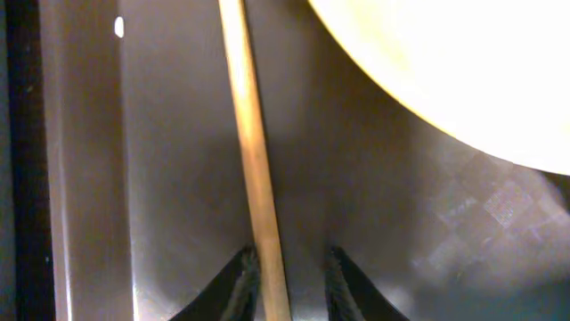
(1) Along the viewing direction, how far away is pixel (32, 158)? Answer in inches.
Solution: Approximately 3.6 inches
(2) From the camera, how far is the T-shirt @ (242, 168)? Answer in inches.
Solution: Can't see any T-shirt
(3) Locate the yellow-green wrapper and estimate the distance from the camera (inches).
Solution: Not in frame
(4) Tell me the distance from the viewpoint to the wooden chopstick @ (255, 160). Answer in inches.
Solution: Approximately 3.6 inches
